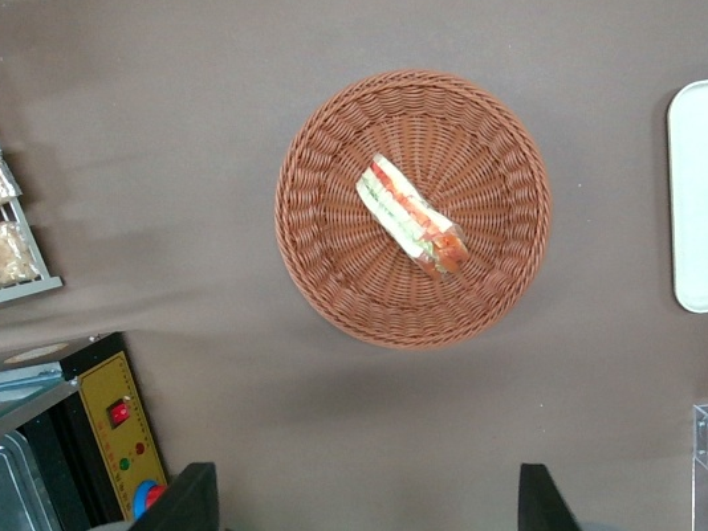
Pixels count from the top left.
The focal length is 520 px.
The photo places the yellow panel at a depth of 0.585 m.
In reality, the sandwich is 0.048 m wide.
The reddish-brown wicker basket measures 0.290 m across.
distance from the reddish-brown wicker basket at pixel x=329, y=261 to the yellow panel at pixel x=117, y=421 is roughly 0.304 m
